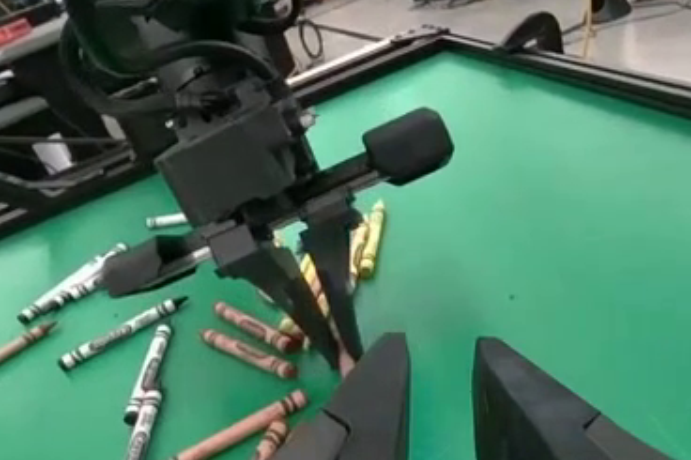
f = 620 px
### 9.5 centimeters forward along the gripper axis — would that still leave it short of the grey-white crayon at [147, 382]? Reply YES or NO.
YES

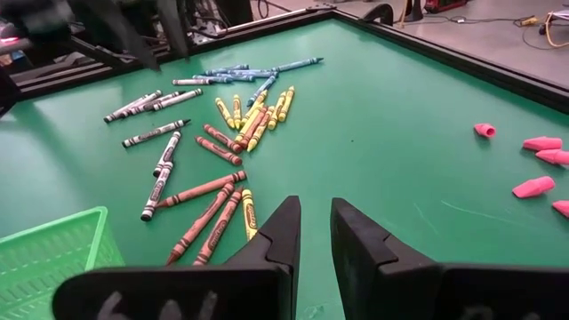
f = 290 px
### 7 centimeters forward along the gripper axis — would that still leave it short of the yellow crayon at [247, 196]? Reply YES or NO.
YES

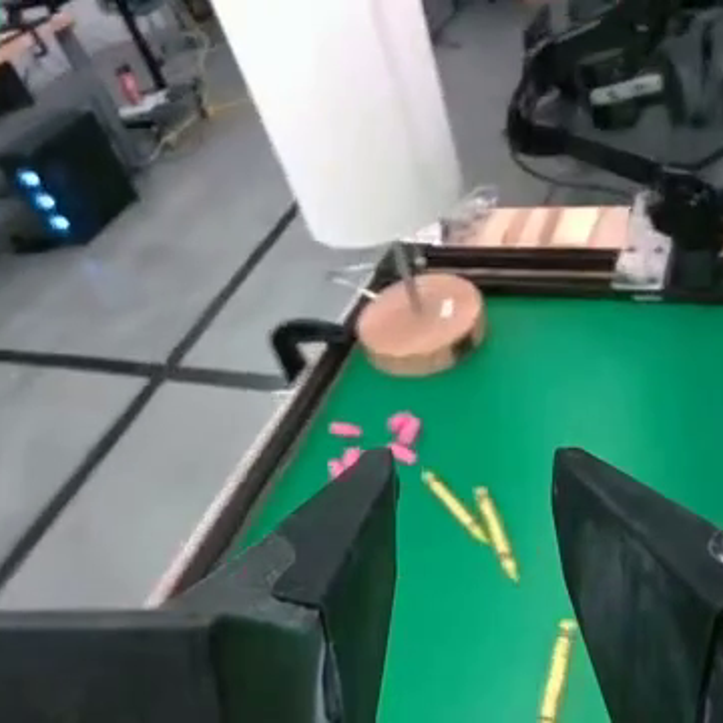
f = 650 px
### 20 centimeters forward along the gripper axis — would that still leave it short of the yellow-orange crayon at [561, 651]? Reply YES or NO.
YES

